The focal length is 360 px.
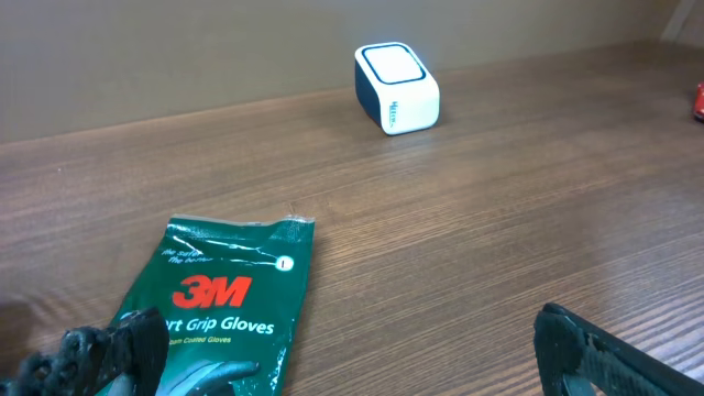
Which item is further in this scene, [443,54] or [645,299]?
[443,54]

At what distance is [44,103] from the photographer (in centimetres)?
48.3

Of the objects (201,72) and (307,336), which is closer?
(307,336)

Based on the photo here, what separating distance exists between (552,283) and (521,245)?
0.043 metres

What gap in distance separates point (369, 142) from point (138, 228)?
283mm

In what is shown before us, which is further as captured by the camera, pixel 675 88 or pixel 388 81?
pixel 675 88

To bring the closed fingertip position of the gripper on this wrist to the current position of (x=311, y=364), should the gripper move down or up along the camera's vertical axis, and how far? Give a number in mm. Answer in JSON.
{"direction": "down", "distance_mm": 78}

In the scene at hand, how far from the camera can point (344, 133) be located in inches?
19.43

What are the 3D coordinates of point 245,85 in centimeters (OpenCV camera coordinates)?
(-17.2, -18.1, 56.7)

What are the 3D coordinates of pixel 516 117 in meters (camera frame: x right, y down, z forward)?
(0.240, -0.121, 0.525)

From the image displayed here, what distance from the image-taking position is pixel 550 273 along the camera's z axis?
0.976 feet

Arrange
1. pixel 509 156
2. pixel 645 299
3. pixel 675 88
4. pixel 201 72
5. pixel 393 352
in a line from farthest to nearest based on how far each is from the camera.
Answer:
pixel 675 88 > pixel 201 72 > pixel 509 156 > pixel 645 299 > pixel 393 352

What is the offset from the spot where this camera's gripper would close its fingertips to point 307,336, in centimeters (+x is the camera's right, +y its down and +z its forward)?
(-3.3, 6.5, 16.2)

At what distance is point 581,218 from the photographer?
35.0 cm

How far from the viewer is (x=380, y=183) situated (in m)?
0.401

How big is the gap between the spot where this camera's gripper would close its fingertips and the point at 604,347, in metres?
0.057

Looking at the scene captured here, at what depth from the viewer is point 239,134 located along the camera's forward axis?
0.496m

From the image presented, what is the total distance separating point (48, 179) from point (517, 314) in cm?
52.2

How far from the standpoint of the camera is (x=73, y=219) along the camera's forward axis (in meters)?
0.362

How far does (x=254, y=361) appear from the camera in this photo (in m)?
0.224

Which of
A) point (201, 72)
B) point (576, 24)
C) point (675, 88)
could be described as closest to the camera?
point (201, 72)

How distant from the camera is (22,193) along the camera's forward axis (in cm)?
40.0

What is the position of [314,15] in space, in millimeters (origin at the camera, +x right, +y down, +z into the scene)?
(-61, -279, 542)

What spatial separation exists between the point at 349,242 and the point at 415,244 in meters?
0.060

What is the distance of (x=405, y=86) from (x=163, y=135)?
1.119ft

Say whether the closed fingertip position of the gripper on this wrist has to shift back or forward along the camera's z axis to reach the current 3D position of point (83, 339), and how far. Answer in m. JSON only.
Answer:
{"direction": "back", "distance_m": 0.024}

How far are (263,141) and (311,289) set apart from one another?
26.0cm
